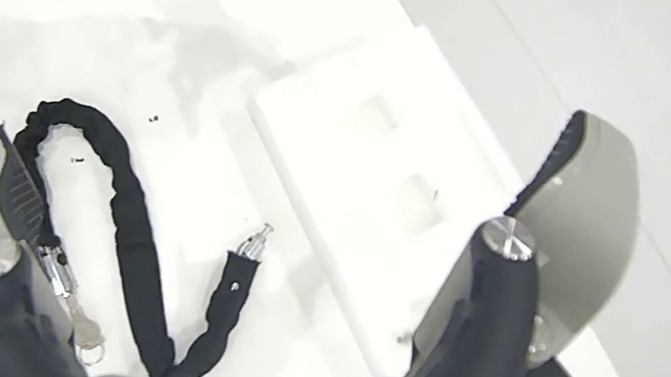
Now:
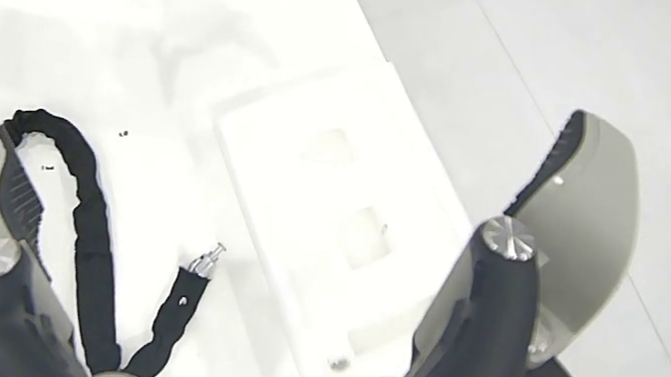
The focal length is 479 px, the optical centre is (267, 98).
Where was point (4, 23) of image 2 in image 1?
[17, 14]
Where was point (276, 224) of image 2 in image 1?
[325, 199]
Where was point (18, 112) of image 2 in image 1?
[42, 103]
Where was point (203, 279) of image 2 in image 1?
[253, 262]
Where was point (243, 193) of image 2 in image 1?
[288, 170]
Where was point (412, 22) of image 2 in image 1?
[413, 1]
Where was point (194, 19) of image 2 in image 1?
out of view
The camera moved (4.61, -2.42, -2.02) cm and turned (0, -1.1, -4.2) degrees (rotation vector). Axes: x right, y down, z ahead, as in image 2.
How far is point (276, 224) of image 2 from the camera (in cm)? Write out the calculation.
Match in image 1: (325, 199)
Lens distortion: small
With the camera's turn undone = (325, 199) rotated by (0, 1.1, 4.2) degrees = (327, 204)
Shift in x = 327 − 276 = 51 px
Pixels from centre = 327 − 267 = 60 px
Depth = (focal length × move right − pixels from centre × move ahead) ÷ shift = (479 × 4.61 − 60 × (-2.02)) ÷ 51 = (2208.19 − (-121.2)) ÷ 51 = 2329.39 ÷ 51 = 45.7 cm
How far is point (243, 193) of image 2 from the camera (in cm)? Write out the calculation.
Match in image 1: (288, 170)
Lens distortion: small
With the camera's turn undone = (288, 170) rotated by (0, 1.1, 4.2) degrees = (292, 172)
Shift in x = 292 − 243 = 49 px
Pixels from centre = 292 − 267 = 25 px
Depth = (focal length × move right − pixels from centre × move ahead) ÷ shift = (479 × 4.61 − 25 × (-2.02)) ÷ 49 = (2208.19 − (-50.5)) ÷ 49 = 2258.69 ÷ 49 = 46.1 cm
